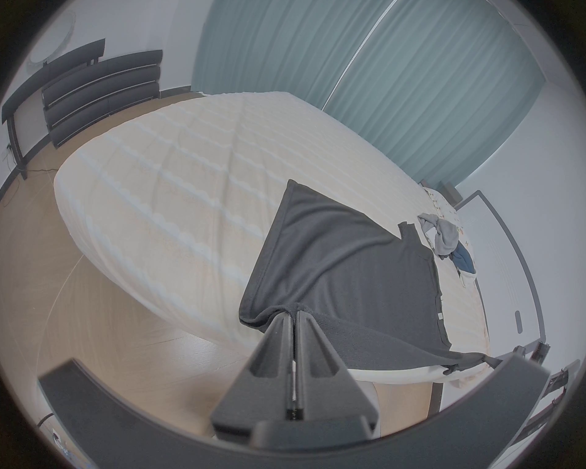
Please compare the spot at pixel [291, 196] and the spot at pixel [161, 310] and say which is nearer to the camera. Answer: The spot at pixel [161, 310].
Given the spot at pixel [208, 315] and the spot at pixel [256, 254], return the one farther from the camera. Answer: The spot at pixel [256, 254].
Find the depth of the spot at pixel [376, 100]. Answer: 1109 mm.
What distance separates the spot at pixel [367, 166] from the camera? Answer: 679 mm.
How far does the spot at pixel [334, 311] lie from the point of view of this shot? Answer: 220 mm.
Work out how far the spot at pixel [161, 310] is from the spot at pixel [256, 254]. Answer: 167 mm.
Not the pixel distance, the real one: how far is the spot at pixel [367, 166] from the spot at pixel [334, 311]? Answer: 695 mm.
